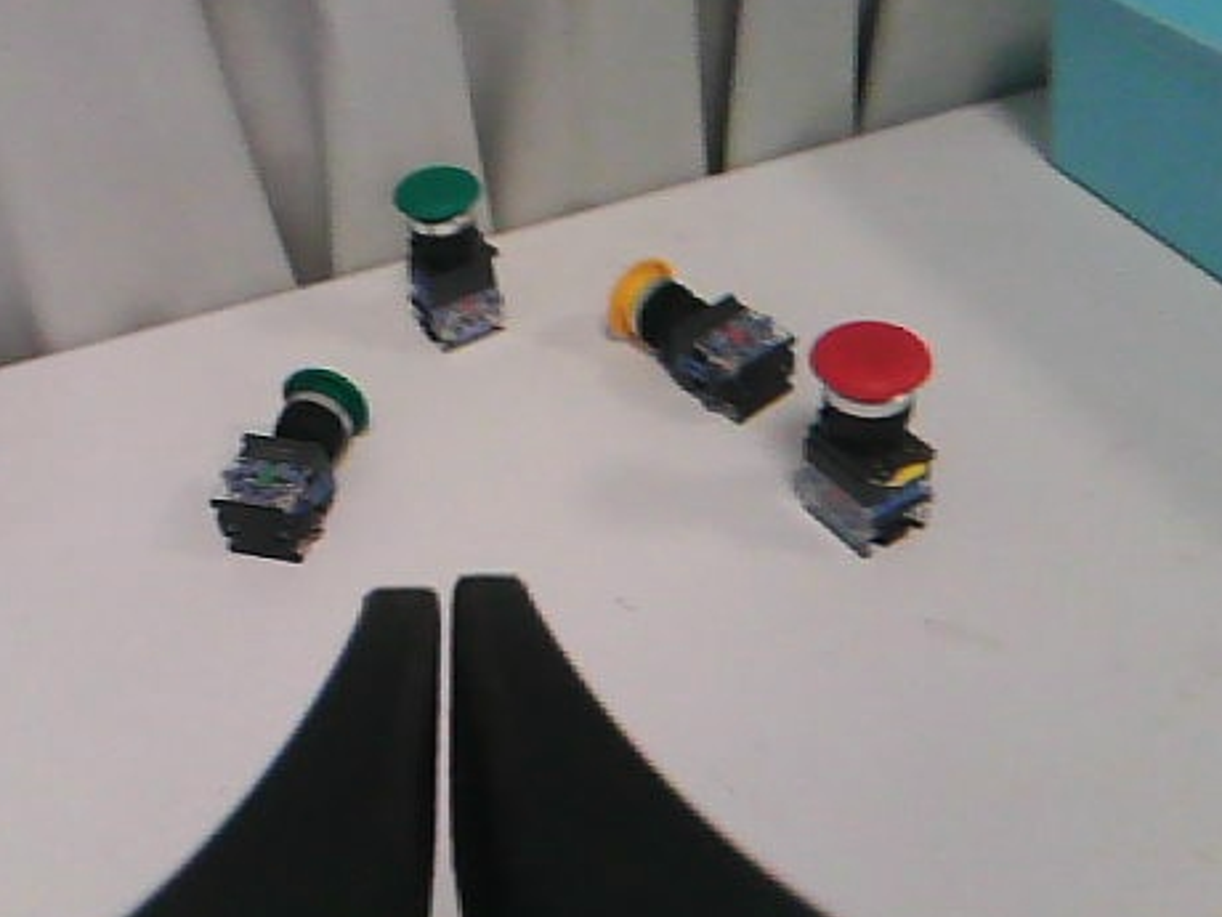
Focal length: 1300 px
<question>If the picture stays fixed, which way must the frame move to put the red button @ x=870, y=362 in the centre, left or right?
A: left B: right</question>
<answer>B</answer>
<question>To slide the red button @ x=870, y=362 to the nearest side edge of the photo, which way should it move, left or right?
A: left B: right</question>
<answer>B</answer>
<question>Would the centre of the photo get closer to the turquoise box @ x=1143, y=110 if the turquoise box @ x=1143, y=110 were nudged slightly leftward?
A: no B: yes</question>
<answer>B</answer>
